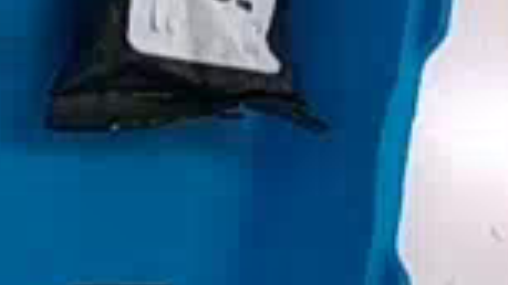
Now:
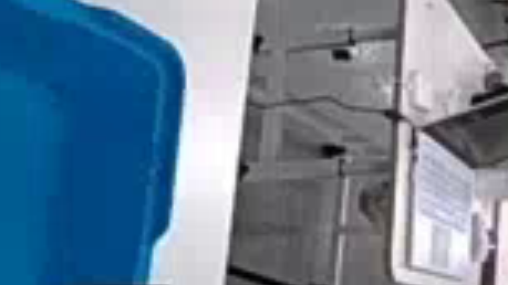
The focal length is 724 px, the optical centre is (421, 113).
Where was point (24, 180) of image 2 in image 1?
out of view
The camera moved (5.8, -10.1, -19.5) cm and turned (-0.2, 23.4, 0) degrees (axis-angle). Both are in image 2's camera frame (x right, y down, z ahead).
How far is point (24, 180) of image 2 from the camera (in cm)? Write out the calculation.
Same point in image 1: out of view, so can't triangulate
Depth by eye: about 44.3 cm
